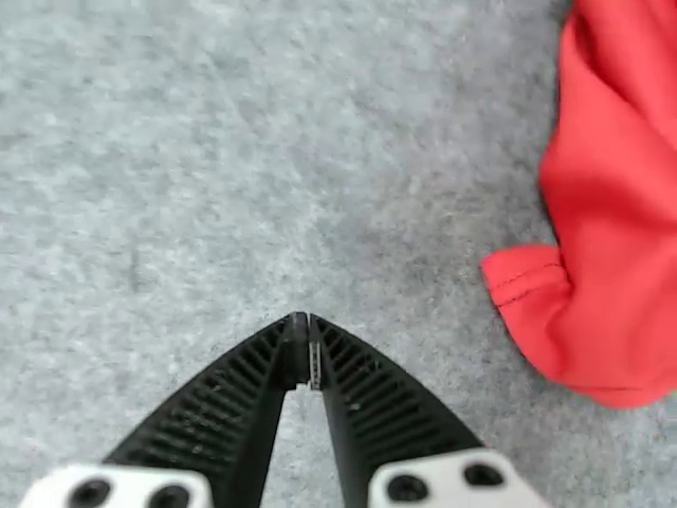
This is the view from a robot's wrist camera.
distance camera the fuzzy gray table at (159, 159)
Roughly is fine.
Roughly 0.16 m.
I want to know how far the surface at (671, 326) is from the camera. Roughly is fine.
0.17 m or so.
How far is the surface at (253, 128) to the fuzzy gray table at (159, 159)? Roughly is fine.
About 0.03 m apart.
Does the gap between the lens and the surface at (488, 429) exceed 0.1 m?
Yes
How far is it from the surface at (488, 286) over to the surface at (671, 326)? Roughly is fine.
approx 0.06 m
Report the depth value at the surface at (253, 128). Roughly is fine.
0.16 m.
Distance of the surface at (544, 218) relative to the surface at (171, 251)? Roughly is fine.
Estimated: 0.13 m.
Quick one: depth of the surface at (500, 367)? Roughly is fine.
Estimated at 0.18 m.
